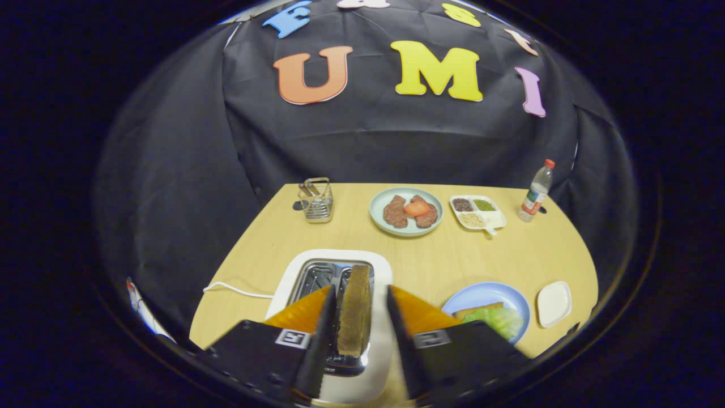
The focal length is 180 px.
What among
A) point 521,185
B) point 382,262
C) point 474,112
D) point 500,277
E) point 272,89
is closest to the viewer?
point 382,262

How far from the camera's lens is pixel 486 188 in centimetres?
60.1

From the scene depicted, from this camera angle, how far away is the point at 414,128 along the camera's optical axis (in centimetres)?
62.3

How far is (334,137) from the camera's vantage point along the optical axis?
0.647 m

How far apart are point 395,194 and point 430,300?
367mm

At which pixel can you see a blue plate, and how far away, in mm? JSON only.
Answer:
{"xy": [481, 292], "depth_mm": 264}

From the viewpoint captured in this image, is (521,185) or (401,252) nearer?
(401,252)

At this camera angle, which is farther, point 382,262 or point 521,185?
point 521,185

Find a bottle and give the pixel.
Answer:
[535,192]

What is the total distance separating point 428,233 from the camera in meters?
0.443

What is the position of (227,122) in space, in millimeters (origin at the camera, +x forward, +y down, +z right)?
(522, -428, -613)

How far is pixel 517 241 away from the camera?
37.6cm

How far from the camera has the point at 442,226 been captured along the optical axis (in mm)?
461

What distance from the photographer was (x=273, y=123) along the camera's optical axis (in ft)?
1.923

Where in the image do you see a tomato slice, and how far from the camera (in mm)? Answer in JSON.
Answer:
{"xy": [419, 208], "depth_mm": 479}

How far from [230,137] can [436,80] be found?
2.930 ft

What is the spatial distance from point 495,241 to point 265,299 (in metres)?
0.570

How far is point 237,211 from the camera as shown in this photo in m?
0.697

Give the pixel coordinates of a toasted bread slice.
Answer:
(355,309)

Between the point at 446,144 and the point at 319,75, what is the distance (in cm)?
59.6

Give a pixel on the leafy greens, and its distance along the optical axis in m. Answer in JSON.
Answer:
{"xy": [492, 320], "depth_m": 0.196}

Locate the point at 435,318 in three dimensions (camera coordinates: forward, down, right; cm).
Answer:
(8.3, 7.6, 4.1)

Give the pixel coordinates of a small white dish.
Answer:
(554, 304)
